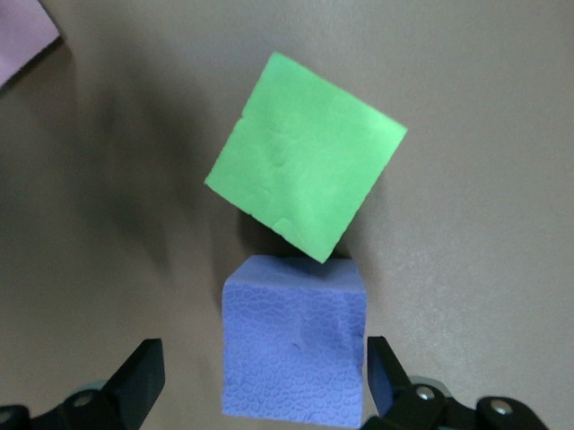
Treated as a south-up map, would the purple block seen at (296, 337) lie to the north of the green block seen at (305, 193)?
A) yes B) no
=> A
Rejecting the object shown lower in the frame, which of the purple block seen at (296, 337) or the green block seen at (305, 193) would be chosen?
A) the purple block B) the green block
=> B
